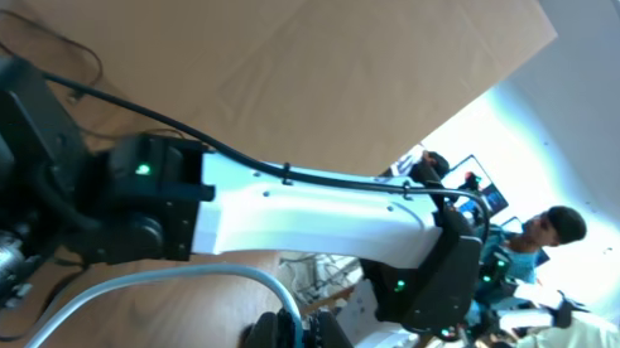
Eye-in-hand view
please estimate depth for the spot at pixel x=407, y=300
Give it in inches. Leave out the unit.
13.0
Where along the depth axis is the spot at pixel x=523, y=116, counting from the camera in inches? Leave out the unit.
135.5
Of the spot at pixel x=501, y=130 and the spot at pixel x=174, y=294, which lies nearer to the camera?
spot at pixel x=174, y=294
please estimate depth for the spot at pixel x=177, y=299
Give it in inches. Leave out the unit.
25.6
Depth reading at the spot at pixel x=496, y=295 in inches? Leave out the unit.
67.3
